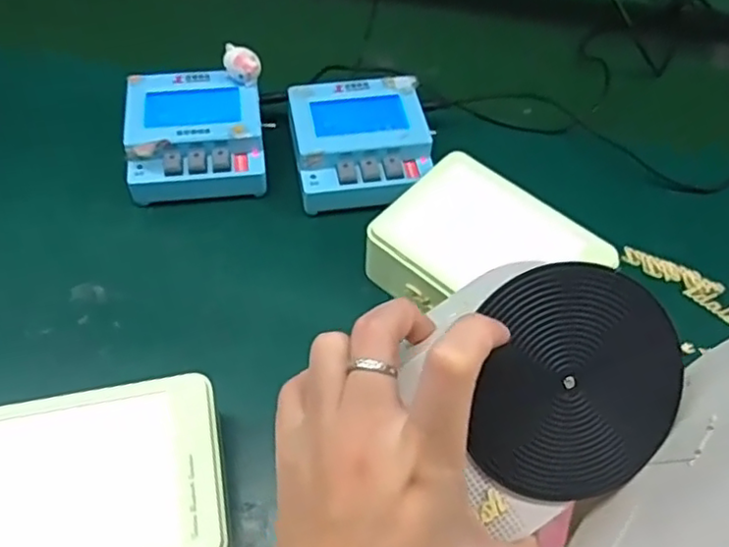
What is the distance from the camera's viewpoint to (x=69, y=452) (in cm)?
33.8

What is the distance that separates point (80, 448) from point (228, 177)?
22.3 cm

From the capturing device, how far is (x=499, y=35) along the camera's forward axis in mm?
645

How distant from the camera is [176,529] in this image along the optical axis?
0.318 meters

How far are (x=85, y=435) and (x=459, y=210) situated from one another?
0.882ft

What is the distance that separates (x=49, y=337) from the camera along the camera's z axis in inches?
16.89

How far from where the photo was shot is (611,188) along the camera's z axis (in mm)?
529

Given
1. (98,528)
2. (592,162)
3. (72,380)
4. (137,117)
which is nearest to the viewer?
(98,528)

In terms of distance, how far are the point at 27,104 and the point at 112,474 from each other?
36.5 centimetres

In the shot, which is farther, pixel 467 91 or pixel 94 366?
pixel 467 91

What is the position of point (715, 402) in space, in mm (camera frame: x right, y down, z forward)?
(142, 52, 264)

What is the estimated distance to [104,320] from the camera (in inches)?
17.31

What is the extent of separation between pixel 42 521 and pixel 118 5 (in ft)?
1.723

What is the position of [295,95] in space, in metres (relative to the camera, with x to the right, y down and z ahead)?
(-0.055, -0.140, 0.506)

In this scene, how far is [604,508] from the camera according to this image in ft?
0.898

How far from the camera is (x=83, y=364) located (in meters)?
0.419

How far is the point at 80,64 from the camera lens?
58.3 cm

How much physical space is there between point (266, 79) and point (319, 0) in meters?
0.133

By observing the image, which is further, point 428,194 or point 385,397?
point 428,194

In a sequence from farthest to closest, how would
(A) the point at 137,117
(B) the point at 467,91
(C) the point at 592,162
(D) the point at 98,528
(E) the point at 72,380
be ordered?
1. (B) the point at 467,91
2. (C) the point at 592,162
3. (A) the point at 137,117
4. (E) the point at 72,380
5. (D) the point at 98,528

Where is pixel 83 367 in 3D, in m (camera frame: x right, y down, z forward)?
(-0.185, 0.062, 0.418)

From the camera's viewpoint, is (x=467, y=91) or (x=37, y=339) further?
(x=467, y=91)

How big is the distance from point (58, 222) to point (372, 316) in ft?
1.110
